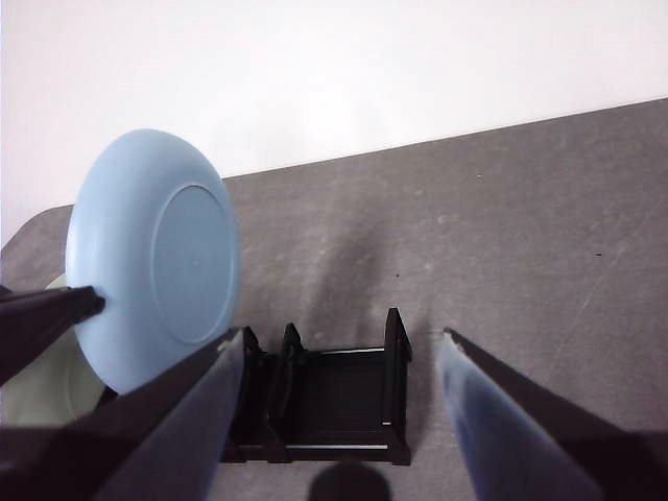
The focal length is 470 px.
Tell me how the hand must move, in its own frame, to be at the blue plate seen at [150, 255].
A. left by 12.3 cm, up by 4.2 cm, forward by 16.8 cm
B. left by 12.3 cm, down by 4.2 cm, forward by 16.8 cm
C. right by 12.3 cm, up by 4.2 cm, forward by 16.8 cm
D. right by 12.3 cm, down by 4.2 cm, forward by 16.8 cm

B

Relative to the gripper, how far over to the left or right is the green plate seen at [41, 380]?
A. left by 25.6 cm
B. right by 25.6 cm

A

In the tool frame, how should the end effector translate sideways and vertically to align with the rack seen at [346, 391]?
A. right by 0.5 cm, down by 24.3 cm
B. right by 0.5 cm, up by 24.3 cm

A

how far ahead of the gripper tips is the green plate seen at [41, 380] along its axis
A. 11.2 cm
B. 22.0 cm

B

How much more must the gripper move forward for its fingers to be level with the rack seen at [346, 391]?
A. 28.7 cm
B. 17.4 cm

A

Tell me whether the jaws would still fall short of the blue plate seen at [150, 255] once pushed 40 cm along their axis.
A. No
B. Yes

A

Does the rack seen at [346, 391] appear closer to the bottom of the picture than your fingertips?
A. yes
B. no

A

